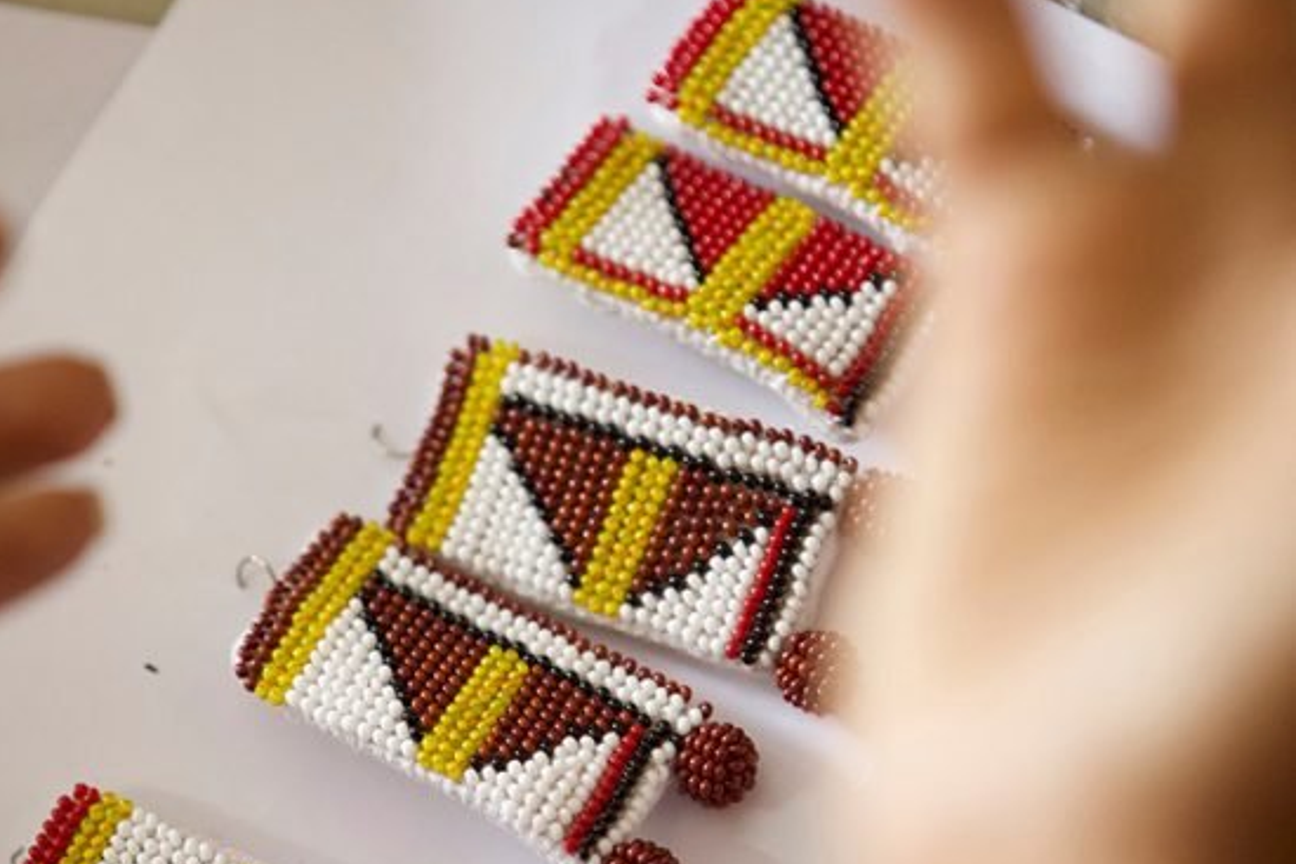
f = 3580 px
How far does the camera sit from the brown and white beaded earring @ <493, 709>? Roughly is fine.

It's roughly 44 centimeters from the lens.

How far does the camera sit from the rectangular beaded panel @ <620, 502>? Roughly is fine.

It's roughly 45 centimeters from the lens.

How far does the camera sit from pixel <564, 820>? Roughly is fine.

It's roughly 43 centimeters from the lens.

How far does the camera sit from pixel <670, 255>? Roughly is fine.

It's roughly 46 centimeters from the lens.

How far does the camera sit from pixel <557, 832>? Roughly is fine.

It's roughly 43 centimeters from the lens.

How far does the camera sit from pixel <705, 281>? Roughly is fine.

It's roughly 46 centimeters from the lens.

